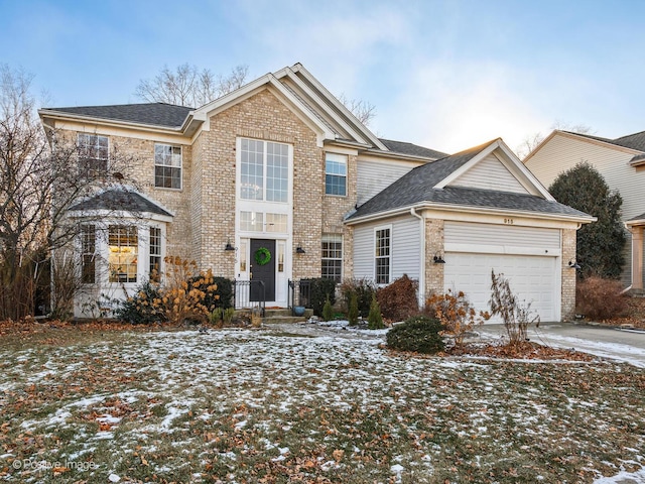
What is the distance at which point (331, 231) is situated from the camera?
53.8ft

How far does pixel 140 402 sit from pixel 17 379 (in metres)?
2.13

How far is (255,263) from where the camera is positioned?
47.6 feet

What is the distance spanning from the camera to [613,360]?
8422mm

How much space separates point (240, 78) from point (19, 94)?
16723mm

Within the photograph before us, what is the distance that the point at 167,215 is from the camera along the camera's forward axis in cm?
1428

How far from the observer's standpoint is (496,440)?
451cm

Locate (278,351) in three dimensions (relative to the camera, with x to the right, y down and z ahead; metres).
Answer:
(-0.78, 1.95, 8.09)

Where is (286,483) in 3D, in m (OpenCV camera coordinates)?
(-0.28, 1.88, 3.53)

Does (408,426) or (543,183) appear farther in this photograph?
(543,183)

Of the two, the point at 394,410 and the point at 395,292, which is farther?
the point at 395,292

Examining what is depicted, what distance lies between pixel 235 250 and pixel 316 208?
320 cm

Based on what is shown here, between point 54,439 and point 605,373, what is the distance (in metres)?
7.73

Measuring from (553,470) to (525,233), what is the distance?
11471 millimetres

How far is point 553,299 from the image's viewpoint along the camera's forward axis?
14.7 metres

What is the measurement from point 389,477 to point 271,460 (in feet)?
3.27

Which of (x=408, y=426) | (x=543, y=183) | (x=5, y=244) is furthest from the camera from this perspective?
(x=543, y=183)

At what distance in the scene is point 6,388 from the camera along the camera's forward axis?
5.44 metres

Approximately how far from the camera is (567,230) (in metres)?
14.9

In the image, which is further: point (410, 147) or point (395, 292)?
point (410, 147)

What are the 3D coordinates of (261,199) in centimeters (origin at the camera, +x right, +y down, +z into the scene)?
(-197, -138, 1462)

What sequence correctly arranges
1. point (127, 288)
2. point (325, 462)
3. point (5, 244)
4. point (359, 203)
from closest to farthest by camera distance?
point (325, 462), point (5, 244), point (127, 288), point (359, 203)

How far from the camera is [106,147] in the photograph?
14.2 m
